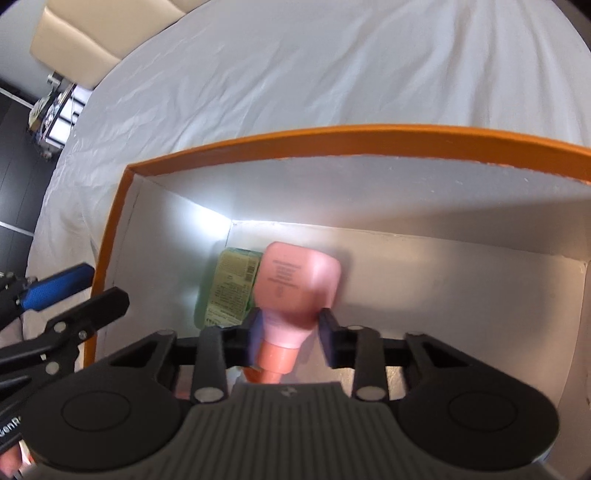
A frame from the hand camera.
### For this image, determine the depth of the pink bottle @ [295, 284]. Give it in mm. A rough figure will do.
~138 millimeters

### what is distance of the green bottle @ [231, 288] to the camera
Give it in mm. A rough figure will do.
~190 millimeters

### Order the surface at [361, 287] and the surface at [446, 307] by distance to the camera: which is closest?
The surface at [446, 307]

